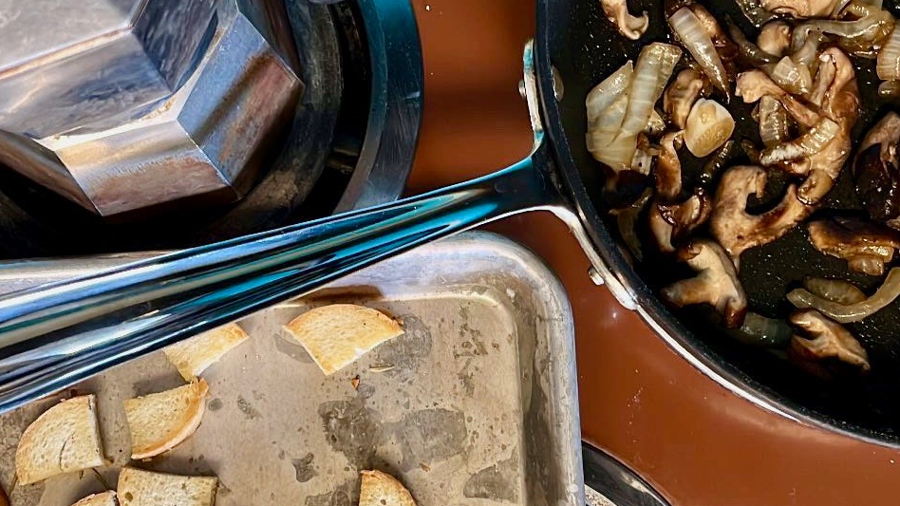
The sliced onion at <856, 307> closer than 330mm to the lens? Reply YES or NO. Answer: NO
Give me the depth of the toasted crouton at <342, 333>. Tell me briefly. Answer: Approximately 479mm.
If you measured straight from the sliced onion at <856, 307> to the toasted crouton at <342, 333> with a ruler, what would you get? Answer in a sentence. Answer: I'd say 185mm.
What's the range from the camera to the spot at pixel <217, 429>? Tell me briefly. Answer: Maybe 485mm.
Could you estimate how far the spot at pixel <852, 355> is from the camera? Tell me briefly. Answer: Approximately 467mm.
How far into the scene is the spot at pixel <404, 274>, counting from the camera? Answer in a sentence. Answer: The spot at pixel <404, 274> sits about 483mm away.
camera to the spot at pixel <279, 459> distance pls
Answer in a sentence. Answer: I'd say 482mm.
